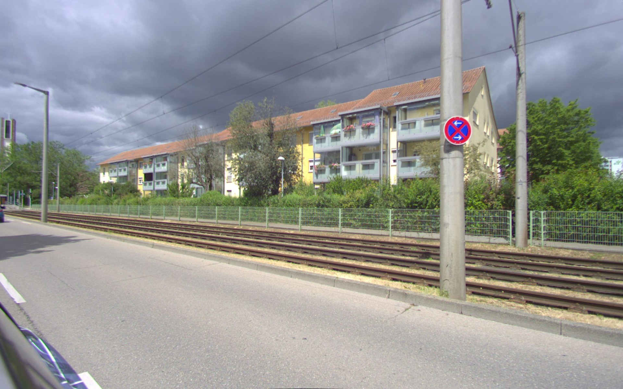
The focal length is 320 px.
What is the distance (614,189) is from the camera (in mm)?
10473

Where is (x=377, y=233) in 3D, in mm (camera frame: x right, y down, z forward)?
(3196, 1730, 14508)

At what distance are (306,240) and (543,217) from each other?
26.7 feet

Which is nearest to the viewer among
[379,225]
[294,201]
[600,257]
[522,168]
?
[600,257]

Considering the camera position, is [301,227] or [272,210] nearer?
[301,227]

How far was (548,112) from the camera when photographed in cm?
3689

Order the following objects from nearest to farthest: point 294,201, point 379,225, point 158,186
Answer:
point 379,225
point 294,201
point 158,186

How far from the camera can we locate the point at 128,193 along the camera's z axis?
1664 inches

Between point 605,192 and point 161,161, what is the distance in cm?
5055

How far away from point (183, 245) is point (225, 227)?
7965 millimetres

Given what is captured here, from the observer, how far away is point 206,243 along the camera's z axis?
41.7ft

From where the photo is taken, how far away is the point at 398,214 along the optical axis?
12.8 metres

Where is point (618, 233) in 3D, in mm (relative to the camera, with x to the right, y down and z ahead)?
(8389, 1060, 8710)

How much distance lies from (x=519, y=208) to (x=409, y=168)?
10.5 m

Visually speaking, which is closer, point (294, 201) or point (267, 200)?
point (294, 201)

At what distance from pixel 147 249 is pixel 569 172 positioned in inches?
564

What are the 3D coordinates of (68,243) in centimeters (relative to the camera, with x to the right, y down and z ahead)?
(-872, 178, 1186)

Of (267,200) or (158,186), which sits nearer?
(267,200)

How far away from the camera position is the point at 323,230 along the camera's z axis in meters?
16.1

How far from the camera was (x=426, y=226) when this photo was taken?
14447mm

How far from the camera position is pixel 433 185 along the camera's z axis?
1460cm

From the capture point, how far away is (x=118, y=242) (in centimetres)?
1176

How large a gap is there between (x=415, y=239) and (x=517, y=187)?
167 inches
